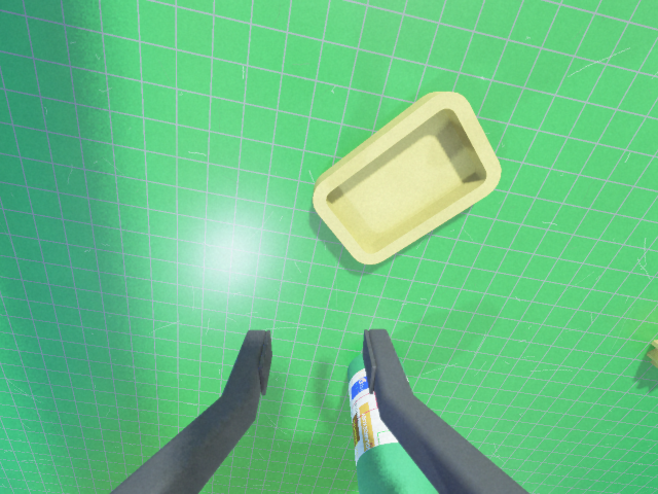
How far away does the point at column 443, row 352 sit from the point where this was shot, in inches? 10in, roughly.
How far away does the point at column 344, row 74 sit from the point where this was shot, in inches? 6in, roughly.
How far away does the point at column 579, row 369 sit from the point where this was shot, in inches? 10in, roughly.
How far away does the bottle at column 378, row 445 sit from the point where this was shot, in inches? 7in, roughly.
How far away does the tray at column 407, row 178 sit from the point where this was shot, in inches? 7in, roughly.
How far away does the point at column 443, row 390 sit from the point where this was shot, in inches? 11in, roughly.
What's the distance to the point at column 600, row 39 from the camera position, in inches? It's roughly 6in from the lens.
